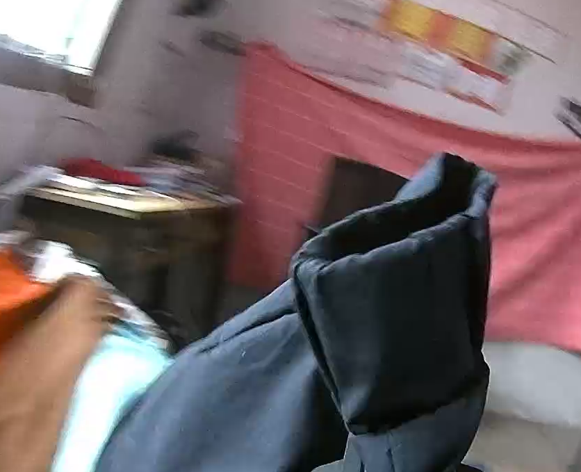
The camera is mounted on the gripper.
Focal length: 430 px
Estimate depth: the surface at (212,210). Tell me briefly. Answer: From where the picture was taken, the surface at (212,210) is about 1.41 metres away.
Distance from camera to the surface at (309,434): does it exceed 0.09 metres? Answer: yes
Q: distance between the surface at (419,240) and the surface at (566,343)? Tell me briefly. Answer: The straight-line distance between the surface at (419,240) and the surface at (566,343) is 2.11 metres.
